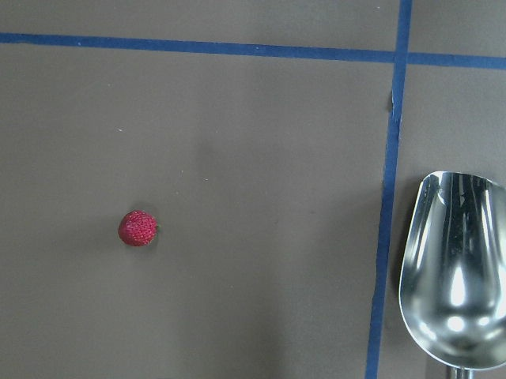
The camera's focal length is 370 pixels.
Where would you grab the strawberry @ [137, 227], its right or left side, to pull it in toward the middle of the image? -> Right
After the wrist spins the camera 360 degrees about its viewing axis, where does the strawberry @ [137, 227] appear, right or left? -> Left
